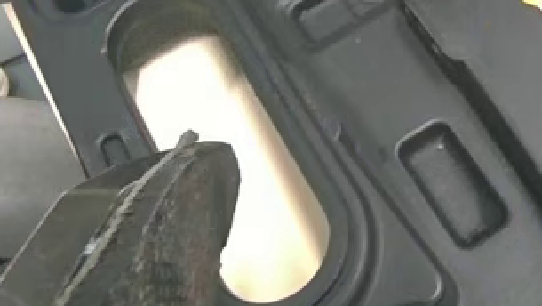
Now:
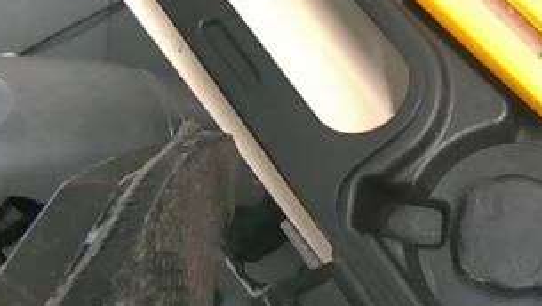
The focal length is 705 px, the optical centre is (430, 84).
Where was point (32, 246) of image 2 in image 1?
on the gripper
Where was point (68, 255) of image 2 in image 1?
on the gripper
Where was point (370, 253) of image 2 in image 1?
out of view
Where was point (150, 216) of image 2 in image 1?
on the gripper
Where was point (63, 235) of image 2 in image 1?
on the gripper
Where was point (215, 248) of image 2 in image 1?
on the gripper
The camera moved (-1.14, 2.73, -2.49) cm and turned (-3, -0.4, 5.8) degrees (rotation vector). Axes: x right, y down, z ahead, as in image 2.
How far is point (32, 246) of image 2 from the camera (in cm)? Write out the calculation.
Same point in image 1: it moves with the camera, so can't triangulate
Depth ≈ 6.3 cm
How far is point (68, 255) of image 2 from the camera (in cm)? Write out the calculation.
Same point in image 1: it moves with the camera, so can't triangulate
Depth ≈ 6.2 cm
